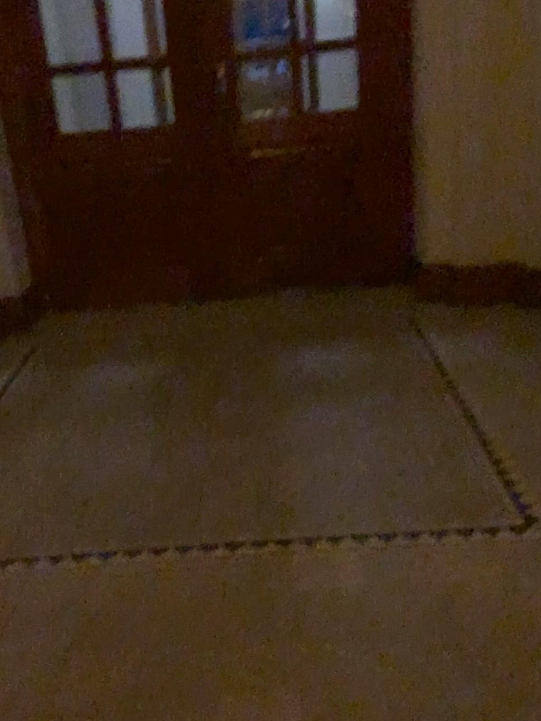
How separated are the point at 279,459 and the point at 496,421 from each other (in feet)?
2.87

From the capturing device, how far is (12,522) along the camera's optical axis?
9.78 ft

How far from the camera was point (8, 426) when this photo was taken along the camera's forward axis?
3816 mm

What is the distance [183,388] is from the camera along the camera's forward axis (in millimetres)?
4084

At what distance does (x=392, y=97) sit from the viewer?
5.06m

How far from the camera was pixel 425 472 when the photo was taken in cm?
312

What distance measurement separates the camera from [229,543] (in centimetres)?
276

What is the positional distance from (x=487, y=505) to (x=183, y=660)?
45.6 inches

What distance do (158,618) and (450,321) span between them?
279 cm

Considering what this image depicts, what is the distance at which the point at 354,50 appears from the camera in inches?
198

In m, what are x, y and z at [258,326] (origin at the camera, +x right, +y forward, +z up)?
(-0.07, 4.94, 0.19)

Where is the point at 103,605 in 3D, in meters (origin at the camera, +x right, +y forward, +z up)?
(-0.47, 2.48, -0.70)

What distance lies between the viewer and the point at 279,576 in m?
2.57

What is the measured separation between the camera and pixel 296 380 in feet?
13.4

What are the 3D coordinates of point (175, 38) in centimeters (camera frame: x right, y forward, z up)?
(-54, 501, 181)

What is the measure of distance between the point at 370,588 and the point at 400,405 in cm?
134
